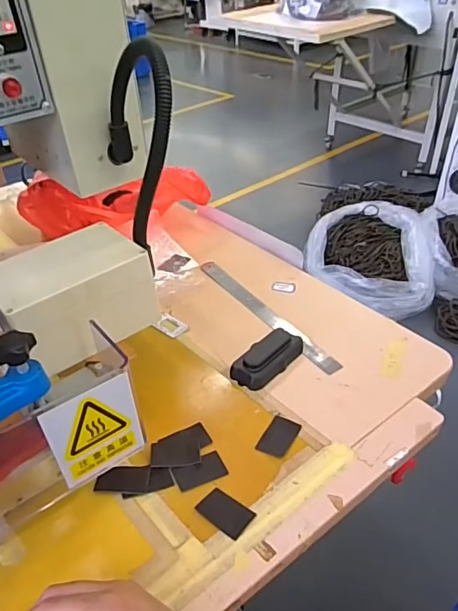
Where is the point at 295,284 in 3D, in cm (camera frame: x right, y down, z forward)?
(10.8, -2.9, 79.8)

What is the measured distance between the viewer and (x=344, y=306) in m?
0.75

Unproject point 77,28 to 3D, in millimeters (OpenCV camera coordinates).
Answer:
(-154, -275, 542)

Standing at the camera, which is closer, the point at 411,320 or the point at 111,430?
the point at 111,430

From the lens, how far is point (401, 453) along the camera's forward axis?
20.48 inches

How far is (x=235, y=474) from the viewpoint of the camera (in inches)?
19.73

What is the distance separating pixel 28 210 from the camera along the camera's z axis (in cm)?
77.3

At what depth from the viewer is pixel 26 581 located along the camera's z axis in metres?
0.41

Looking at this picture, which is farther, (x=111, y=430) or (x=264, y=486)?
(x=264, y=486)

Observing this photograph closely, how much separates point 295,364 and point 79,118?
38.6 centimetres

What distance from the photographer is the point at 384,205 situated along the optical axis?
227.6cm

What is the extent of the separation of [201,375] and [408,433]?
10.29 inches

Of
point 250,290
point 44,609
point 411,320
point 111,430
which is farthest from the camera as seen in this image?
point 411,320

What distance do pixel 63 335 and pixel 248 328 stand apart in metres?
0.28

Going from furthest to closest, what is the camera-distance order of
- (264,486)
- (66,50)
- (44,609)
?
1. (66,50)
2. (264,486)
3. (44,609)

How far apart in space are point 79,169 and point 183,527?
42.4 centimetres

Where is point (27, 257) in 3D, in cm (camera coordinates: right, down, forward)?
(-22.5, -5.0, 55.7)

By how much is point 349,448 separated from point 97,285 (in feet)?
1.07

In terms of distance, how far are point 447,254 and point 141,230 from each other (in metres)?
1.74

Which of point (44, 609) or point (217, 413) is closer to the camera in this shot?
point (44, 609)

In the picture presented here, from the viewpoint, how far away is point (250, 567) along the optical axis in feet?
1.39

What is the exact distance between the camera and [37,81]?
1.781ft

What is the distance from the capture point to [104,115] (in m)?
0.59
